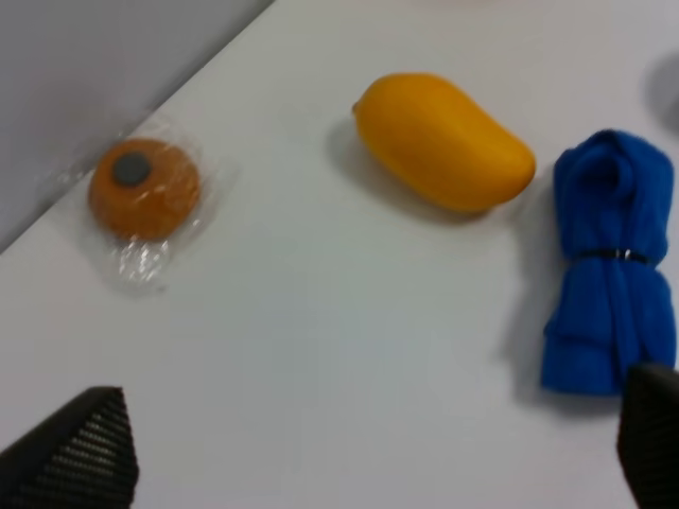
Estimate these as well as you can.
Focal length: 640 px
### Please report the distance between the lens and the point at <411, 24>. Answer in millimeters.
477 millimeters

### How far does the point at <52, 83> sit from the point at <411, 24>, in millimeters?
251 millimeters

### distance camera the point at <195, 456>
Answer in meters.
0.355 meters

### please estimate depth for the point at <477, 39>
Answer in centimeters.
46.7 centimeters

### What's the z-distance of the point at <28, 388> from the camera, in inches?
15.0 inches

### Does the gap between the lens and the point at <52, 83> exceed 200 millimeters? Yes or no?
yes

